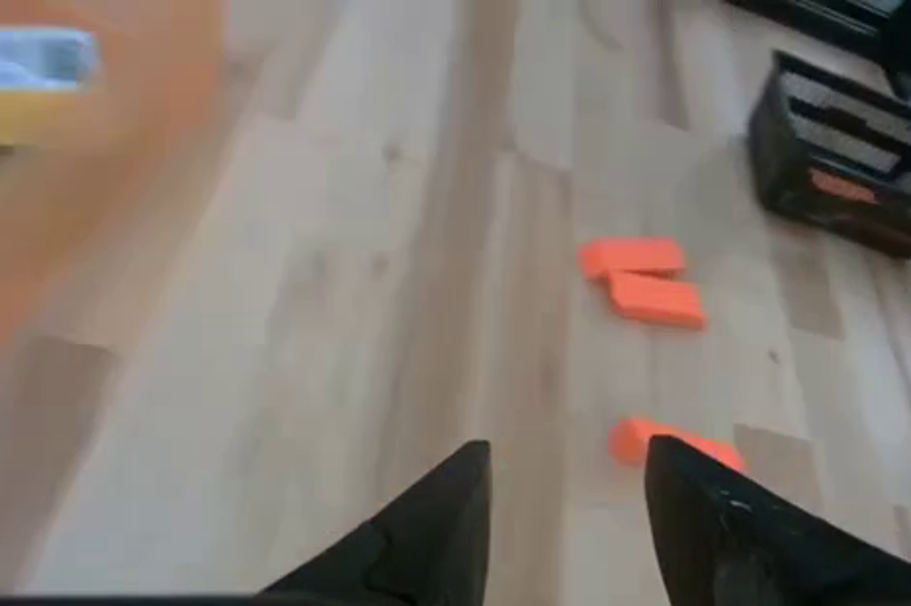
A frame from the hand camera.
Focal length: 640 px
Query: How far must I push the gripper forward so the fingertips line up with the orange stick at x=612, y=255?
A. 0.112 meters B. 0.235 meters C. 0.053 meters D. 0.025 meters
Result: B
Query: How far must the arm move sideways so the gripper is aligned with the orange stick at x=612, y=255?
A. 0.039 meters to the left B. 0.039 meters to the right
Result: B
